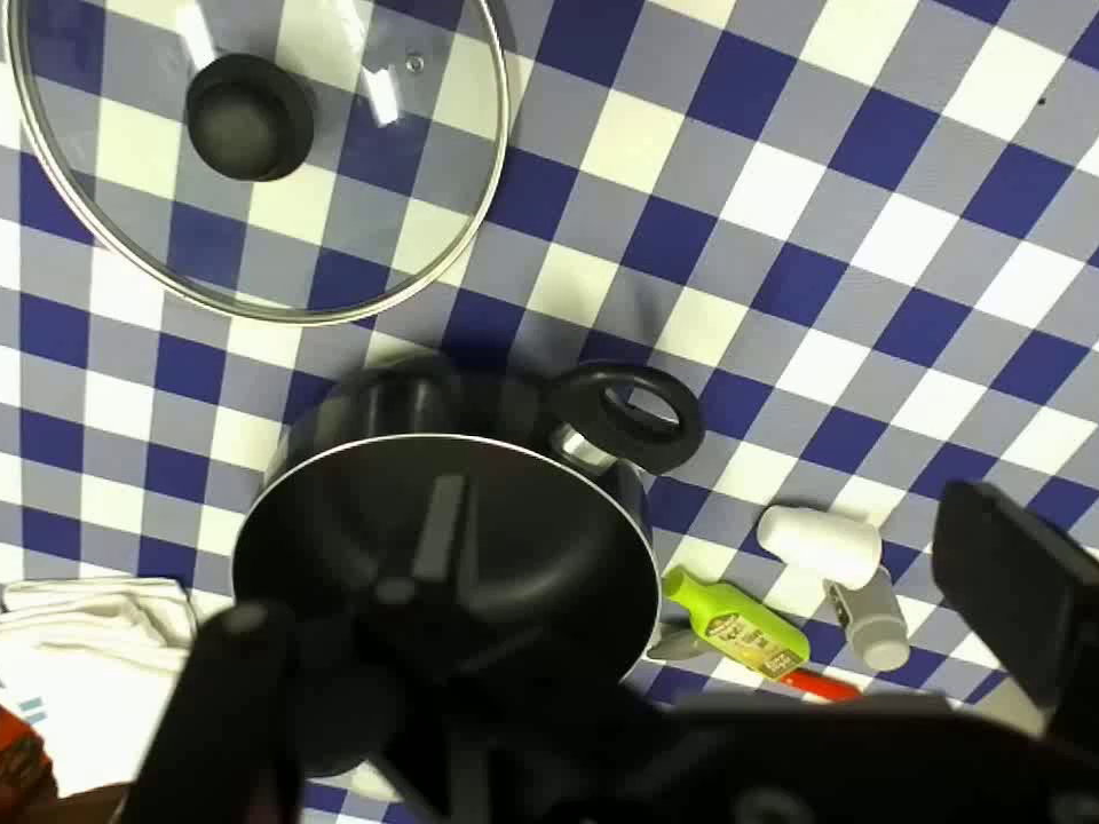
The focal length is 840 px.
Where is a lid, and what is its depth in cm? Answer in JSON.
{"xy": [270, 133], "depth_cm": 37.5}
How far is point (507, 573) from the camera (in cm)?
58.1
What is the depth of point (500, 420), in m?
0.436
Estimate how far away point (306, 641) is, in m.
0.110
